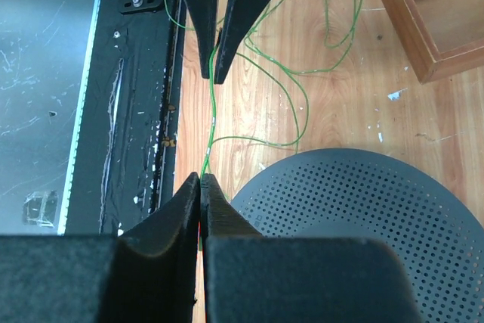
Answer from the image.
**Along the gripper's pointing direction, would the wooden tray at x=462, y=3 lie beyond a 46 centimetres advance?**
no

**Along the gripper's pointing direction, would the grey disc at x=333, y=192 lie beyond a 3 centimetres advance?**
yes

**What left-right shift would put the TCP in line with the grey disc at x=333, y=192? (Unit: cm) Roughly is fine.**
9 centimetres to the right

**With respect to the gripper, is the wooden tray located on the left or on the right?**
right

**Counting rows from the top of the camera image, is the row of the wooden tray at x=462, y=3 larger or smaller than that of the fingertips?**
smaller

